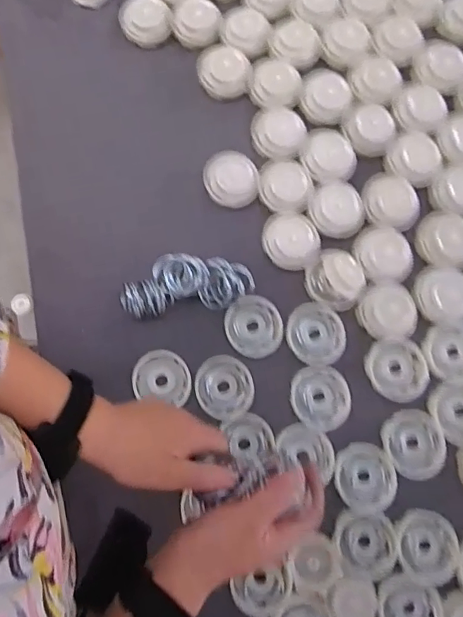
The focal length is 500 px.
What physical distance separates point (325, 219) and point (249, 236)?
8.5 centimetres

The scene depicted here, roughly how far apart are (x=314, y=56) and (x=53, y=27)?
33.3 cm

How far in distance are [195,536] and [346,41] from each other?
0.55m

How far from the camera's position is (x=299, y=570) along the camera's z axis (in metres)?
0.54

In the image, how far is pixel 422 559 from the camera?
21.60 inches

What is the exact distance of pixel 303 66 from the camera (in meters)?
0.58

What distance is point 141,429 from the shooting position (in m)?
0.38

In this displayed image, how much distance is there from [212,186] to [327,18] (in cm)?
25.4

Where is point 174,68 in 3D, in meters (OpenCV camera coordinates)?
(-0.071, -0.300, 0.576)

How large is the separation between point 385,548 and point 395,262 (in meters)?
0.28

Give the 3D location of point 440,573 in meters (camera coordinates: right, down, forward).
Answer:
(0.190, 0.244, 0.547)

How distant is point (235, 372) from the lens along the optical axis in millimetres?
554

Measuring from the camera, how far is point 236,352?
0.55 metres

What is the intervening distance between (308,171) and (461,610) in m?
0.45

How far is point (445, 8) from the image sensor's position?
60.7cm

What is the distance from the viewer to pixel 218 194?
1.830ft

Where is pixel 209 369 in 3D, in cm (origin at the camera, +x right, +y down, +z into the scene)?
(-2.9, 6.1, 55.2)

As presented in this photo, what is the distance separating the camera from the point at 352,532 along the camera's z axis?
0.55 meters
